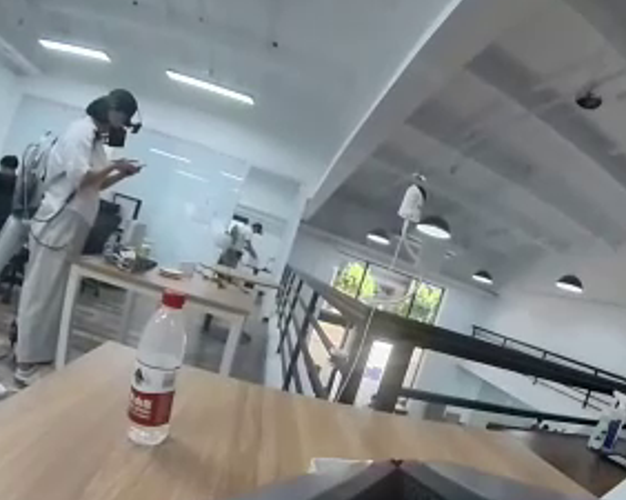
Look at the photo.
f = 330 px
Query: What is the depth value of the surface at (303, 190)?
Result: 5.51 m
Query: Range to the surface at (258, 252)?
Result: 5.42 m
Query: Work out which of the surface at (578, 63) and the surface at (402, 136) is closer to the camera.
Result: The surface at (578, 63)
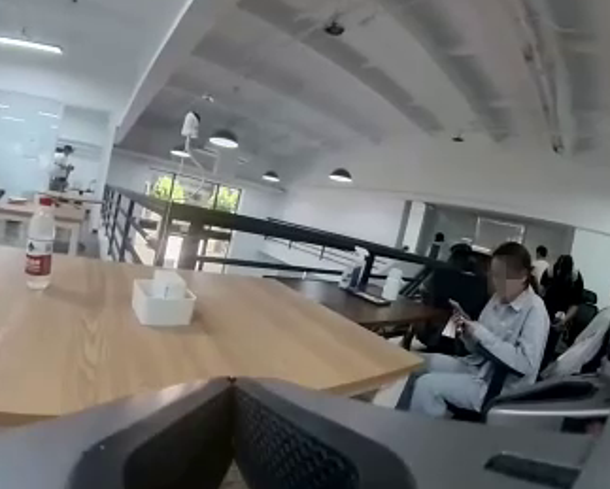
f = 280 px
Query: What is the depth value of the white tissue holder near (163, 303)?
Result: 0.55 m
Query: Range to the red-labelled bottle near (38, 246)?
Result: 0.47 m
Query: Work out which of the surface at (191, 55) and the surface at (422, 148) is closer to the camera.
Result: The surface at (191, 55)
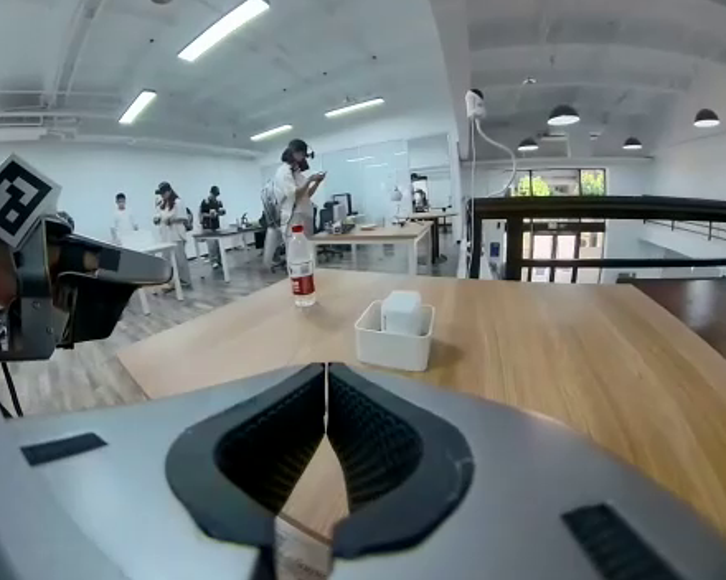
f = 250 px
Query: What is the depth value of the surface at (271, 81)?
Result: 3.57 m
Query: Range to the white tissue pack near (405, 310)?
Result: 0.40 m
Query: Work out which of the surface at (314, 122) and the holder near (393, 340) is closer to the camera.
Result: The holder near (393, 340)
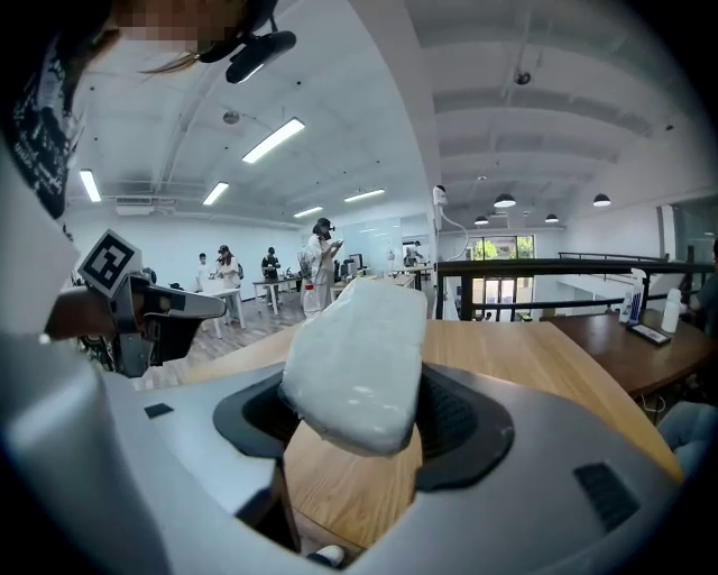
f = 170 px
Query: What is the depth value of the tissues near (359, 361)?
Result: 0.07 m
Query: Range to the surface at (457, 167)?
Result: 3.63 m
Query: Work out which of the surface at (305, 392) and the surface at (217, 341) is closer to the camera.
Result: The surface at (305, 392)
